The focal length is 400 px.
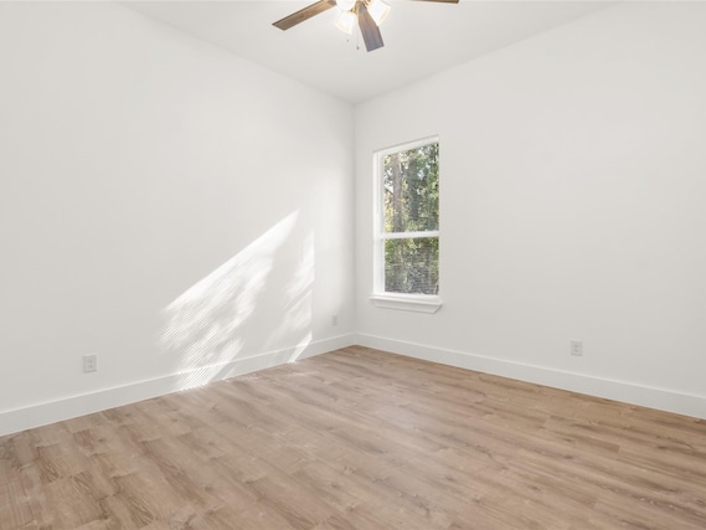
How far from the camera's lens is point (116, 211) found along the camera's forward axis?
2643 millimetres

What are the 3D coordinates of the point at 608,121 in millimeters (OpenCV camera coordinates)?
(1789, -1010, 2849)

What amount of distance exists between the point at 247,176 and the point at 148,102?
3.08 ft

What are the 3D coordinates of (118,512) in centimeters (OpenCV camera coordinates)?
(-94, 99, 154)

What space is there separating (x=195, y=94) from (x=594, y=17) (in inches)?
118

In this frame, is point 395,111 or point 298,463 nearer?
point 298,463

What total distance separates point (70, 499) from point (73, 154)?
6.49ft

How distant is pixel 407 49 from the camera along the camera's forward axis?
332cm

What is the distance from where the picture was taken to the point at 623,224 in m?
2.80

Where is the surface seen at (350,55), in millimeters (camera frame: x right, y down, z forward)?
(-27, -1806, 3407)

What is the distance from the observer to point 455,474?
185 cm

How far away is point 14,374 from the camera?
2.24 m

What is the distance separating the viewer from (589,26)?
291 centimetres

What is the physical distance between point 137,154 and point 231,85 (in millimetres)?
1076

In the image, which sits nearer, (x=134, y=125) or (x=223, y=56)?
(x=134, y=125)

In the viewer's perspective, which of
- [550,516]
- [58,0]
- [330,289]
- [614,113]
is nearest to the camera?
[550,516]

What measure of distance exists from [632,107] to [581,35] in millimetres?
674

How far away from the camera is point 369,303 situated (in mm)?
4413

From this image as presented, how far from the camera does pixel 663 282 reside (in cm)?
267

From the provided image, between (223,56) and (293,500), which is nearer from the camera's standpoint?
(293,500)

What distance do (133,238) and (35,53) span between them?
122cm

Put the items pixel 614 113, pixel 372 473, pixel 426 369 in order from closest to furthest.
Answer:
pixel 372 473, pixel 614 113, pixel 426 369

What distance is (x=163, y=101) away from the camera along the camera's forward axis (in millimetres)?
2883
